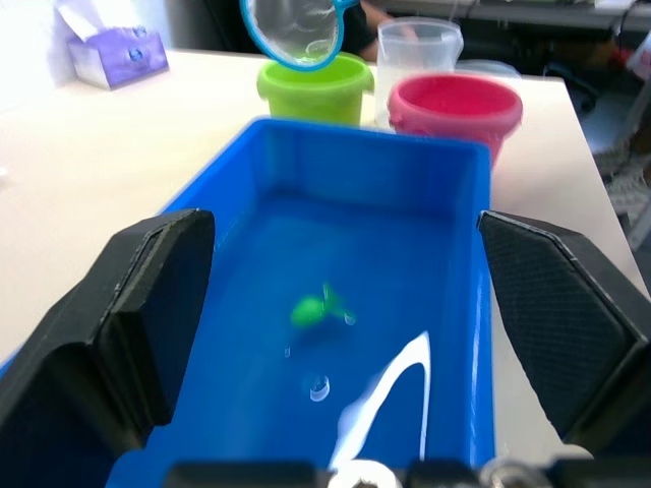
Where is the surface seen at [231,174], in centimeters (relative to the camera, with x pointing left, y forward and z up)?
(6.8, 29.8, 5.3)

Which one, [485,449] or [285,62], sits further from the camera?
[285,62]

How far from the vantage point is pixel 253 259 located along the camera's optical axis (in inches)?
12.09

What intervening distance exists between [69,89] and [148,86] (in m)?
0.131

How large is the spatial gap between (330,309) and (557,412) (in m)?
0.196

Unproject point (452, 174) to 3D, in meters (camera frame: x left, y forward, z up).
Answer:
(-0.102, 0.313, 0.056)

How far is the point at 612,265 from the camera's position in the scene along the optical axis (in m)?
0.066

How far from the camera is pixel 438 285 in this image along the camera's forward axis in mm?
273

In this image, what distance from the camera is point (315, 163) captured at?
34.4 centimetres

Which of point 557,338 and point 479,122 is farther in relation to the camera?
point 479,122

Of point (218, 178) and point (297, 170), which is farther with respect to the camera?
point (297, 170)

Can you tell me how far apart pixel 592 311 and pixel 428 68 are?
1.481 feet

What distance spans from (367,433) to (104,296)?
176mm

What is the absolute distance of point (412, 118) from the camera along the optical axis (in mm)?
321

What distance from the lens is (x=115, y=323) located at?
0.187ft

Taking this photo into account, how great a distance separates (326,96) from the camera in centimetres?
36.0

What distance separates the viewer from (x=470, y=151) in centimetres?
30.1

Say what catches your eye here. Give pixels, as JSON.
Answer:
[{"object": "clear cup", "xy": [417, 52]}]
